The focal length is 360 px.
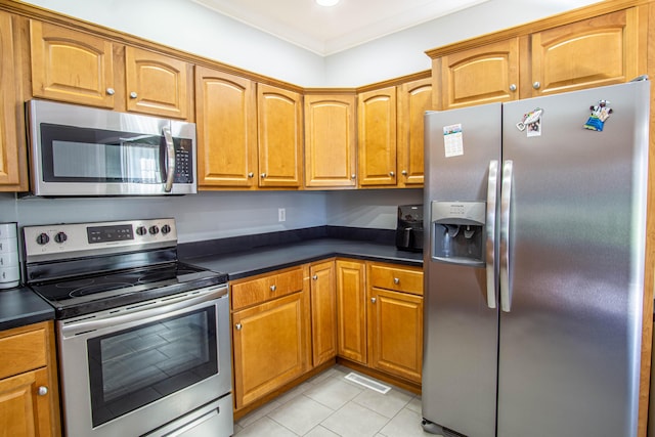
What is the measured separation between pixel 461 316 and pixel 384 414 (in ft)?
2.73

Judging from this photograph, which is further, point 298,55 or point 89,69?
point 298,55

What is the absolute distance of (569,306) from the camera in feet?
5.24

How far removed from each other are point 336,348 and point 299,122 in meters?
1.72

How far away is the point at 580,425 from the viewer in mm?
1590

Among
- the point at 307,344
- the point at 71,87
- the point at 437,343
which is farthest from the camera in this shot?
the point at 307,344

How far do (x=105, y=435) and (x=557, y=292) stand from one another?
2033 millimetres

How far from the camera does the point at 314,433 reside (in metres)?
2.04

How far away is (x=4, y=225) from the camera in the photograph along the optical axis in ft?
5.36

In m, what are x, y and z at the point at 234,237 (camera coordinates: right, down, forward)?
(-0.69, 0.15, 2.72)

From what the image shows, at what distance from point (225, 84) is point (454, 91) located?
4.59ft

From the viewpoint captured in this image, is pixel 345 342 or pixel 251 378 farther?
pixel 345 342

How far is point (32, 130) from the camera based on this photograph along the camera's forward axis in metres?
1.56

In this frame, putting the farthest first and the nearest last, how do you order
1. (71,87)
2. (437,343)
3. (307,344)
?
(307,344) → (437,343) → (71,87)

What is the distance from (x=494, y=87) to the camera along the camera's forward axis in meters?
2.01

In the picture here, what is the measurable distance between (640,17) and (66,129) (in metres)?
2.61

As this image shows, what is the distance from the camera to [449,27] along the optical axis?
2.68 meters

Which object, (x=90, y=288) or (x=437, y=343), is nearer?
(x=90, y=288)

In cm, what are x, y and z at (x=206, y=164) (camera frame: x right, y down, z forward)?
(-73, -33, 219)

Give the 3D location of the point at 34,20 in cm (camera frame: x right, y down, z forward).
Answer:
(-126, -85, 157)

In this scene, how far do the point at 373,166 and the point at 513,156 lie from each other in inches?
46.9

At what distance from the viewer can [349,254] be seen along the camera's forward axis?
2.58 m

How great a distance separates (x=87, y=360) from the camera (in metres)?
1.46
